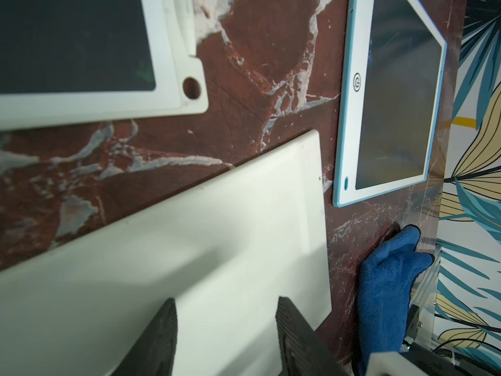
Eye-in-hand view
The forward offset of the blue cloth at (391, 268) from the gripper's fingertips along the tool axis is 11.0 cm.
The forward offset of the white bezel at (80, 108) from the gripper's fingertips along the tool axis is 0.8 cm.
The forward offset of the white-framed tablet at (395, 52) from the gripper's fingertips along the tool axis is 17.4 cm.
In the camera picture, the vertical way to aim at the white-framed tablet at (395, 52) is up.
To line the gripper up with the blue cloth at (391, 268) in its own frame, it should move 18.4 cm right and 9.5 cm down.
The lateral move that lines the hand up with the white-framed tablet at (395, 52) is 16.3 cm right.
